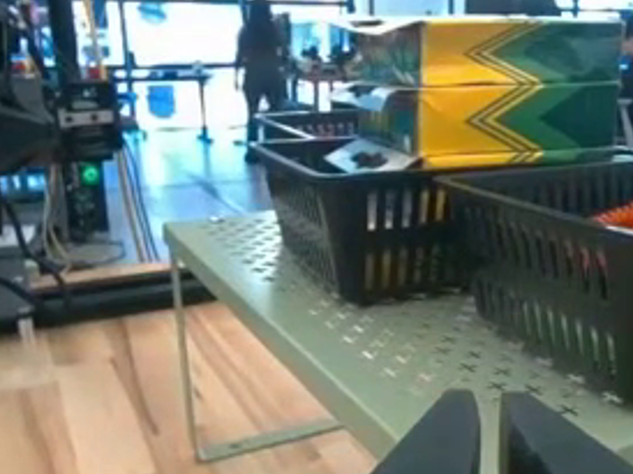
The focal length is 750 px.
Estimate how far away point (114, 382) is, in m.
0.578
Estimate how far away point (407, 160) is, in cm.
30.0
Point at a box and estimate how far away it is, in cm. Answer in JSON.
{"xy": [419, 52], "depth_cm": 28.8}
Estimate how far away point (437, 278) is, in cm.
30.1
